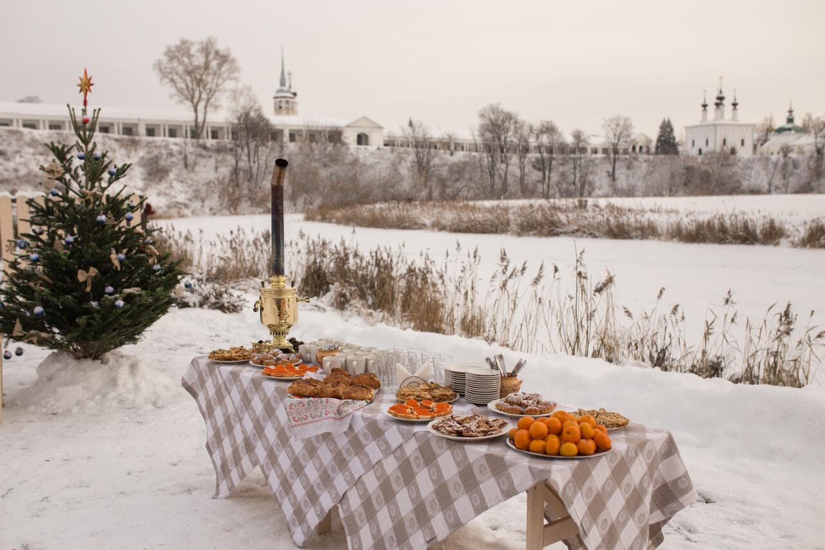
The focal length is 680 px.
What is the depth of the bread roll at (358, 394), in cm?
331.4
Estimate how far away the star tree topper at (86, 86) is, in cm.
567.4
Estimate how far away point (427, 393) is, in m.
3.29
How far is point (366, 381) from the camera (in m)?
3.54
